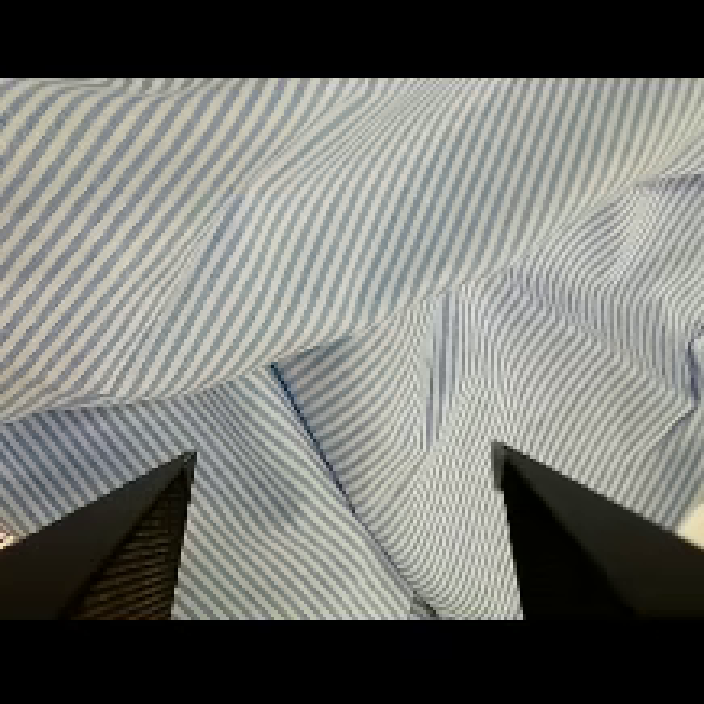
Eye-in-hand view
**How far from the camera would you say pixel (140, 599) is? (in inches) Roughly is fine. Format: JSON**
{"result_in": 5}

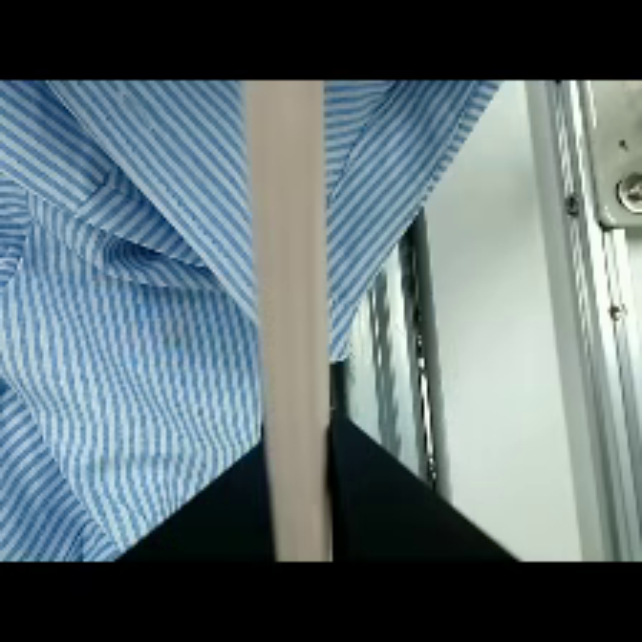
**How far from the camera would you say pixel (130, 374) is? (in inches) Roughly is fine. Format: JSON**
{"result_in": 10}

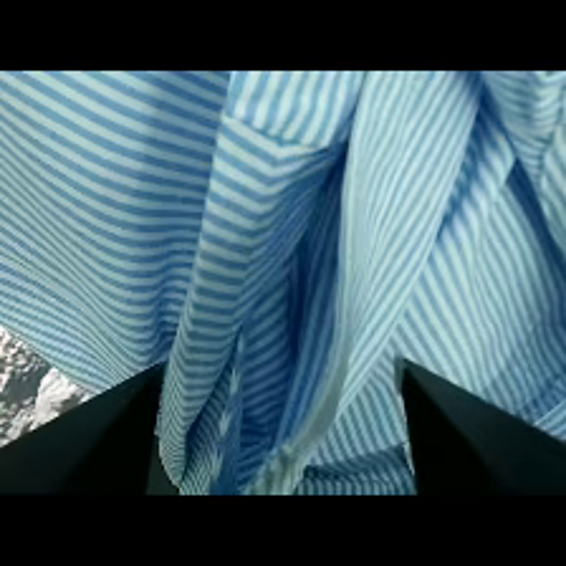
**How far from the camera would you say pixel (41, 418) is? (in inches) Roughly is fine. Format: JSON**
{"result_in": 10}

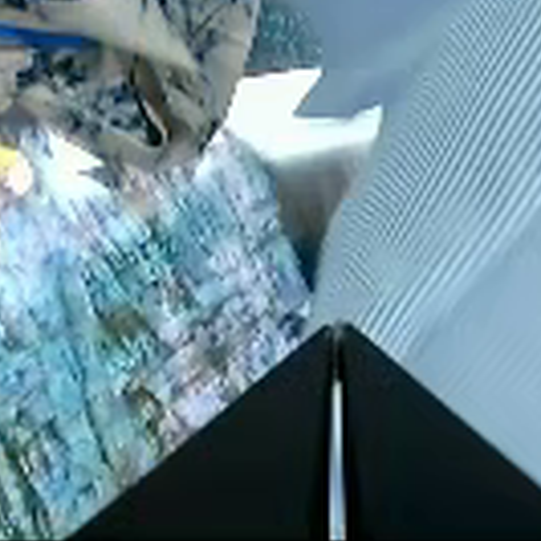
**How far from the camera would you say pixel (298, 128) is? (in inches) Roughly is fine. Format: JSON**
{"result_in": 24}

